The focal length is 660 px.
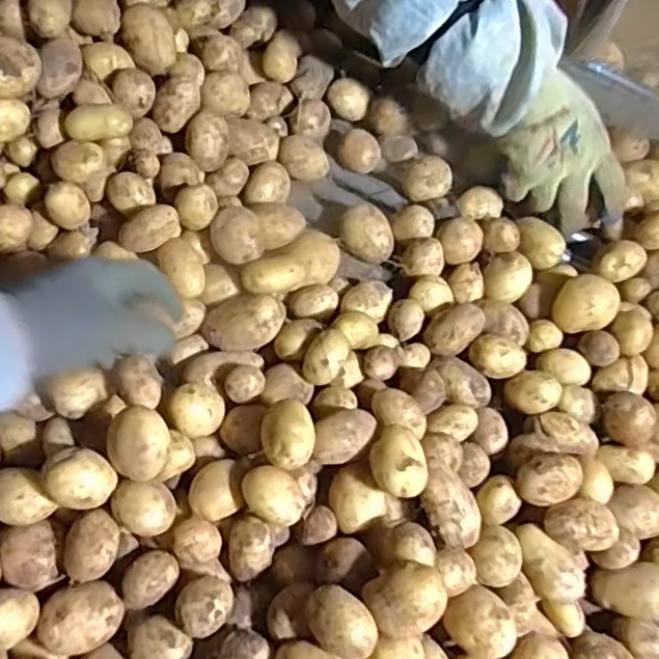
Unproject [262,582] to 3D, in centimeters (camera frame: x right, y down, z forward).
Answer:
(-5.1, 18.6, 49.0)

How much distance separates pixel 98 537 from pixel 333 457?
7.06 inches

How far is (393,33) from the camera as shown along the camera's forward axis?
59.9cm

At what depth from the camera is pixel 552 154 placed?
63.5 cm

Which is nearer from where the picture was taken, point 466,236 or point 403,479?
point 403,479

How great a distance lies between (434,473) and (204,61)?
0.452m

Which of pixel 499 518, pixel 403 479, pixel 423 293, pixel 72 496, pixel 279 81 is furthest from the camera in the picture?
pixel 279 81

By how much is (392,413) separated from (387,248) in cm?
19.0

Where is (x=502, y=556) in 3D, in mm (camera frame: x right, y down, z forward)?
(126, 168, 512)

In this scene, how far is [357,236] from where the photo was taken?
2.095 feet

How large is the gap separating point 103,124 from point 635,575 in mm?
578

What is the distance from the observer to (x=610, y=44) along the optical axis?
3.335 ft

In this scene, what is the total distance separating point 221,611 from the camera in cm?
44.9

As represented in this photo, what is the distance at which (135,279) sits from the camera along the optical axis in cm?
47.5

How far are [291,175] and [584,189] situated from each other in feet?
0.918

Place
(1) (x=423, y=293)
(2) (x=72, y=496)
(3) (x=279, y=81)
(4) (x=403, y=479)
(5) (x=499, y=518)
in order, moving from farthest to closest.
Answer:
(3) (x=279, y=81), (1) (x=423, y=293), (5) (x=499, y=518), (4) (x=403, y=479), (2) (x=72, y=496)

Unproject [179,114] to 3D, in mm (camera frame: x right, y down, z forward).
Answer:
(-141, -201, 603)

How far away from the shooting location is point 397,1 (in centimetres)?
57.2

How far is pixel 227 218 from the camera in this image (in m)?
0.580

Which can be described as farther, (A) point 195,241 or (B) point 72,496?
(A) point 195,241

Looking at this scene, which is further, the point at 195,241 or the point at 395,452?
the point at 195,241

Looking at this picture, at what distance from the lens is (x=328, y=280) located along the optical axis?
62.5 cm

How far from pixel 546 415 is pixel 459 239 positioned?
0.590 feet
